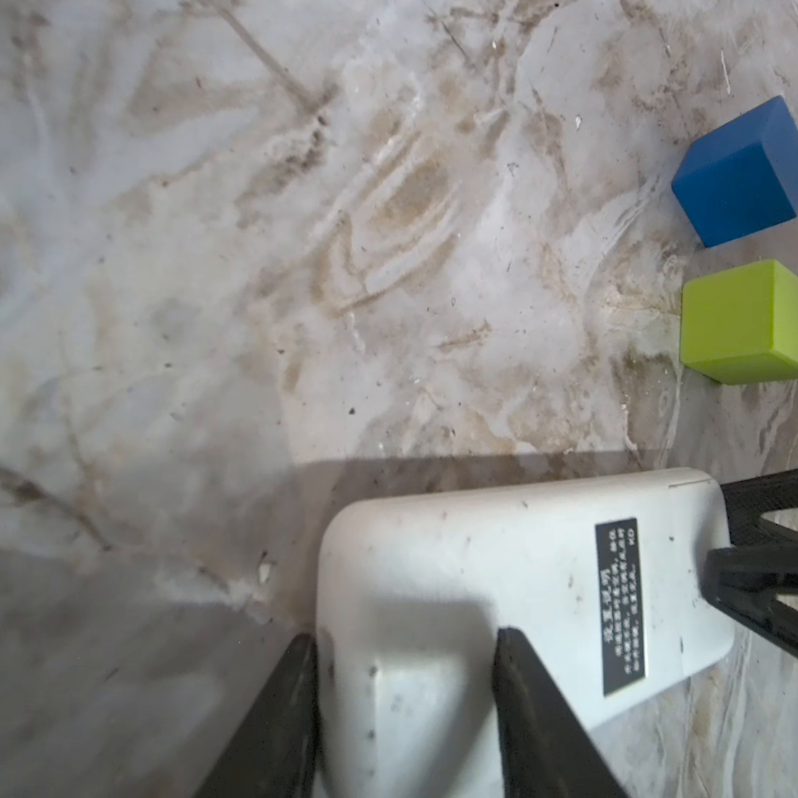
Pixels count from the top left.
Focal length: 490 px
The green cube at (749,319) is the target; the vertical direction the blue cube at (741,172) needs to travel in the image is down.
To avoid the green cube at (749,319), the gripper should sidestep left.
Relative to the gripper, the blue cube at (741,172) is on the right.
